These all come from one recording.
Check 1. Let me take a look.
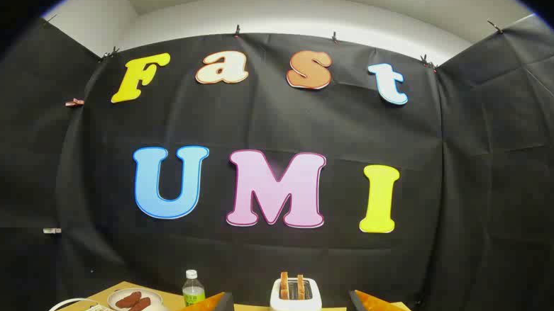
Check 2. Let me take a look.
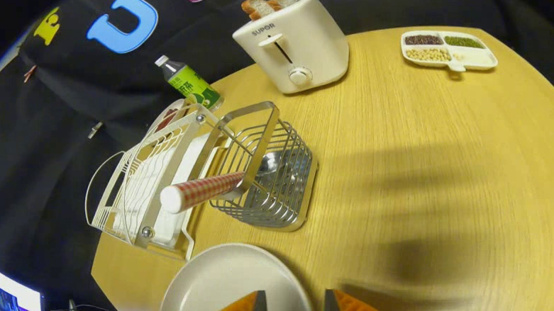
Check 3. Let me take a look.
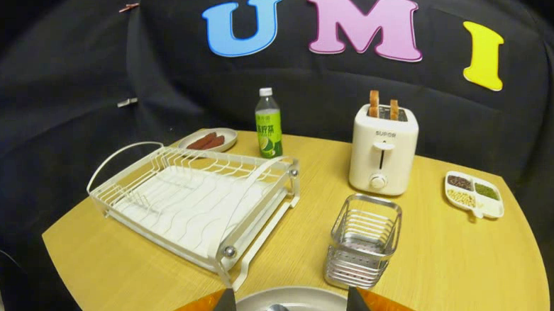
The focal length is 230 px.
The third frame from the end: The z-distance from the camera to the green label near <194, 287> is 47cm.
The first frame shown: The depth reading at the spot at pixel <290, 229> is 77cm.
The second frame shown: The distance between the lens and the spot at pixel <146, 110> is 94cm.
